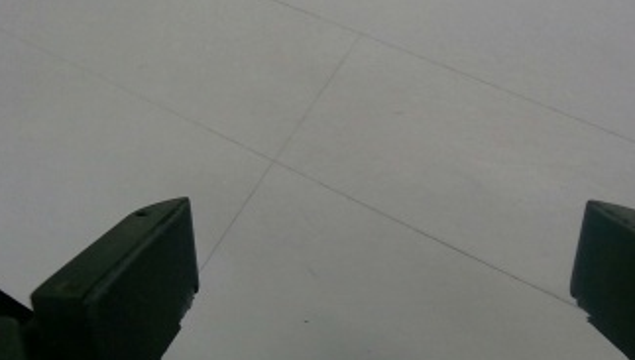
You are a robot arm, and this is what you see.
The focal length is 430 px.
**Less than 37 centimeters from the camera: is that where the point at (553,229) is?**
yep

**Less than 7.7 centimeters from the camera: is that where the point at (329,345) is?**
nope

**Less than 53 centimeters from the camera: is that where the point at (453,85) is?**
yep

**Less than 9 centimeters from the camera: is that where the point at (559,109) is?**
nope

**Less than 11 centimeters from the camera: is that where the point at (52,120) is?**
nope

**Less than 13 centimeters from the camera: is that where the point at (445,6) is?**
nope

